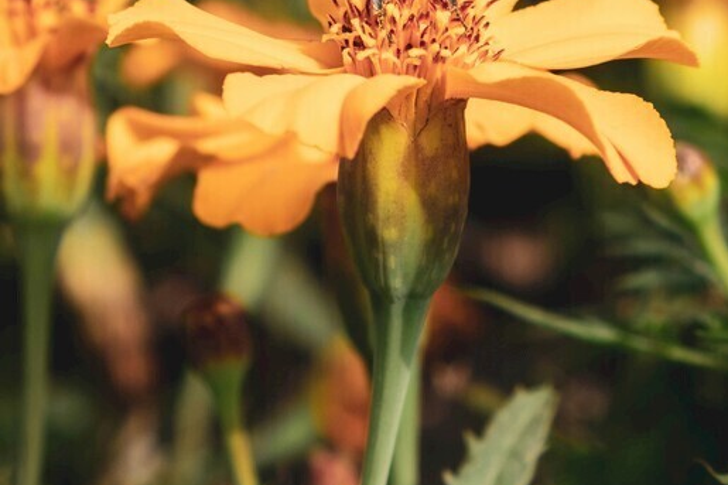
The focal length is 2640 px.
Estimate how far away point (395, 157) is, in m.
0.183
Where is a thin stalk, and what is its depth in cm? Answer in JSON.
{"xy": [36, 361], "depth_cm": 22.0}
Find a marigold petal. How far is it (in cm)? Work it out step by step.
Position in the image: (215, 34)
Opposite edges: (113, 14), (334, 64)
Span in pixels = √((334 − 113)² + (64 − 14)²) = 227 px
Real span ≈ 1.6 cm
Depth = focal length × real span ÷ span in pixels = 2640 × 1.6 ÷ 227 = 18.6 cm
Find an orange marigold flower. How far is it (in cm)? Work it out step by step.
Position in the image: (444, 65)
Opposite edges: (109, 38), (691, 60)
Span in pixels = √((691 − 109)² + (60 − 38)²) = 582 px
Real span ≈ 4.1 cm
Depth = focal length × real span ÷ span in pixels = 2640 × 4.1 ÷ 582 = 18.6 cm
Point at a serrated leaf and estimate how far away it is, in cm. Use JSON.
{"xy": [498, 470], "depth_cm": 20.7}
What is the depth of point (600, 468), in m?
0.229
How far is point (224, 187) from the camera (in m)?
0.205
